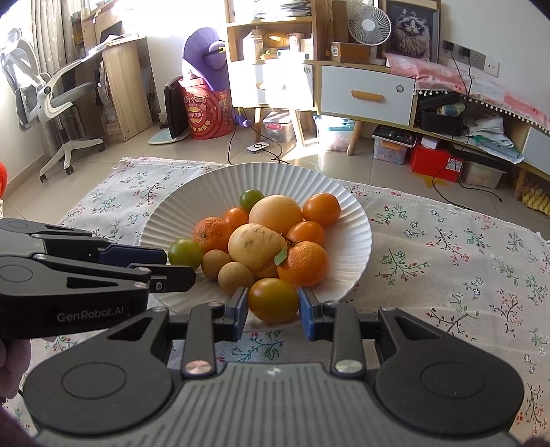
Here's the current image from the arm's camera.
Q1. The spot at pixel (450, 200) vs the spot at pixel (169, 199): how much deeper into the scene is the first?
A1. 54.3 cm

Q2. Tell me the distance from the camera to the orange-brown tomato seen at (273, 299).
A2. 13.1 cm

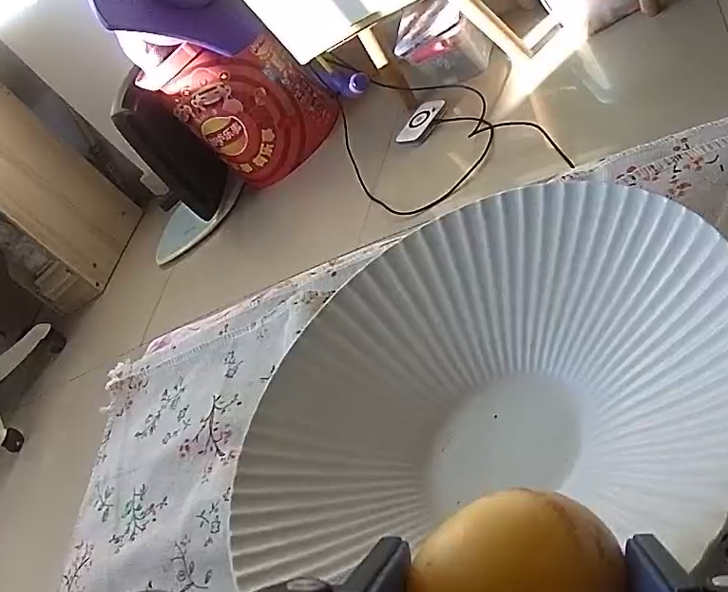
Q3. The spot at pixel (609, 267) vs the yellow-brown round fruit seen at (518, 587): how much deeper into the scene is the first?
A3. 14.1 cm

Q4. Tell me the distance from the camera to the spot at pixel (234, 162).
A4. 141.0 cm

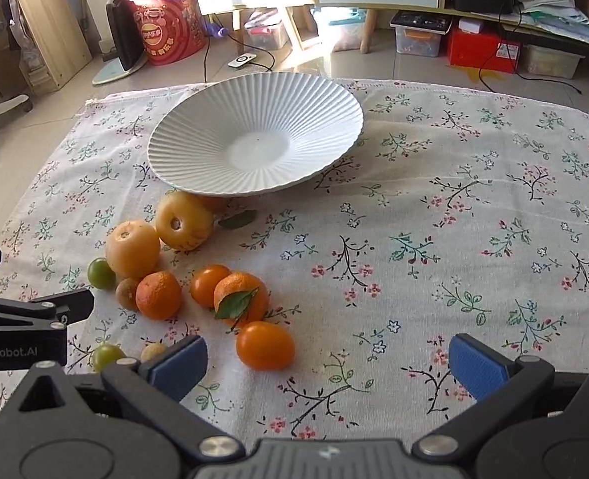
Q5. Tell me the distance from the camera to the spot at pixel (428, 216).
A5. 29.8 cm

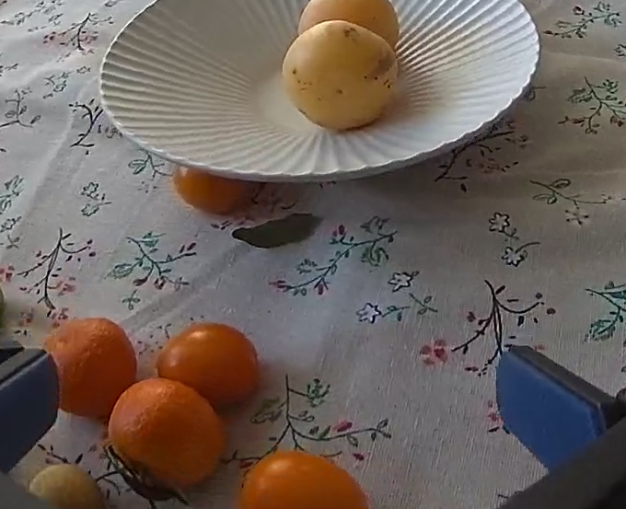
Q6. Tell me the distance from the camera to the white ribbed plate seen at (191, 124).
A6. 31.0 cm

